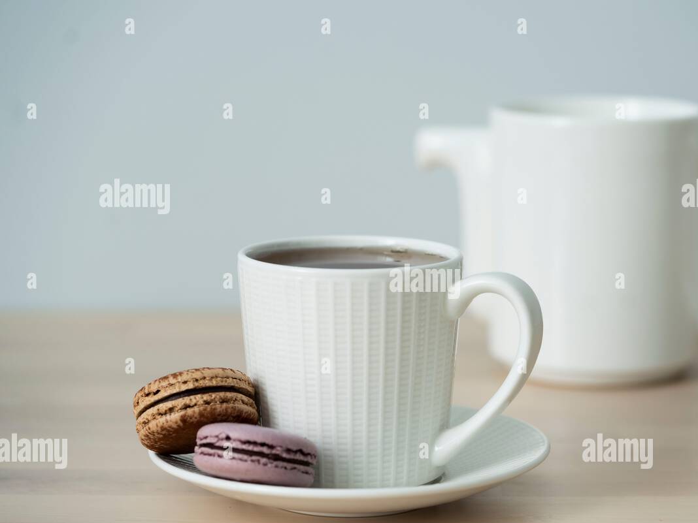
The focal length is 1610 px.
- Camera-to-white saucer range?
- About 58.4cm
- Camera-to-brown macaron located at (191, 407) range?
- About 60.0cm
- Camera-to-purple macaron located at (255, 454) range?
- About 58.1cm
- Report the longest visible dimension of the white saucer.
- About 14.3cm
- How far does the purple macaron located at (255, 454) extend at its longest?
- About 4.4cm
